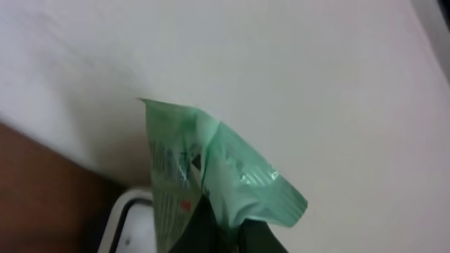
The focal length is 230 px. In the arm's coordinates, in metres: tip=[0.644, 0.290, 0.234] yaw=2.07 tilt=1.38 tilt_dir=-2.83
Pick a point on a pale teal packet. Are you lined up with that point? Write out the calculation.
Pale teal packet: at (249, 192)
Where the gripper would land if lowered vertically: (222, 209)
Gap right in the image ≈ -0.006 m, after correcting for the viewing angle (in raw pixels, the point is right of the landing spot)
Gap up in the image ≈ -0.004 m
Image right, in the arm's axes = (cos(yaw), sin(yaw)) = (cos(2.07), sin(2.07)) = (-0.479, 0.878)
Image up, in the arm's axes = (-sin(yaw), cos(yaw)) = (-0.878, -0.479)
Move = gap right * image right + gap up * image up = -0.006 * (-0.479, 0.878) + (-0.004) * (-0.878, -0.479) = (0.006, -0.003) m
New position = tip + move = (0.644, 0.290) + (0.006, -0.003) = (0.650, 0.287) m
Distance to move = sqrt(0.006^2 + (-0.003)^2) = 0.007 m
Lined up (within 0.02 m)? 0.007 < 0.02, so yes
